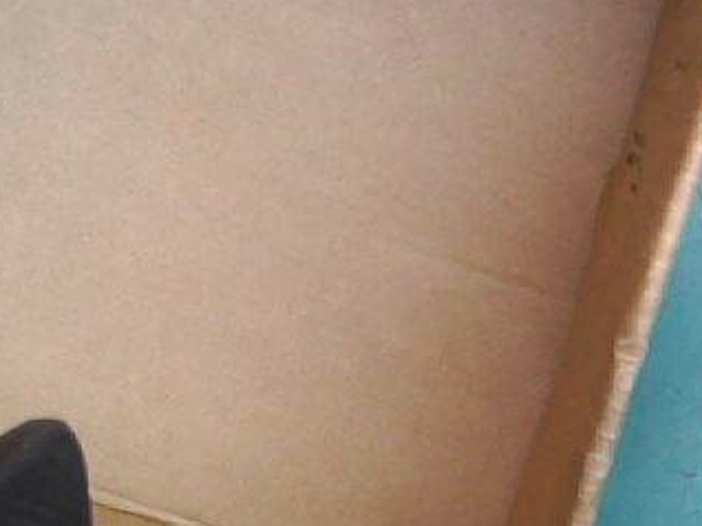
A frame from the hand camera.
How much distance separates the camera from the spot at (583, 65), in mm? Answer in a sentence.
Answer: The camera is separated from the spot at (583, 65) by 253 millimetres.
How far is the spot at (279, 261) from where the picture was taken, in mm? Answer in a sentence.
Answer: The distance from the camera to the spot at (279, 261) comes out to 271 millimetres.
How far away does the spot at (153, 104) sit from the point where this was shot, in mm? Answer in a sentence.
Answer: The estimated depth of the spot at (153, 104) from the camera is 274 millimetres.
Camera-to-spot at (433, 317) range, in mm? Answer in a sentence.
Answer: The camera sees the spot at (433, 317) at a depth of 265 millimetres.
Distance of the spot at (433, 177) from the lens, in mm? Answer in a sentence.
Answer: The photo places the spot at (433, 177) at a depth of 262 millimetres.
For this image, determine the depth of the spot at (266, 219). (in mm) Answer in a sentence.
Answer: The estimated depth of the spot at (266, 219) from the camera is 271 millimetres.
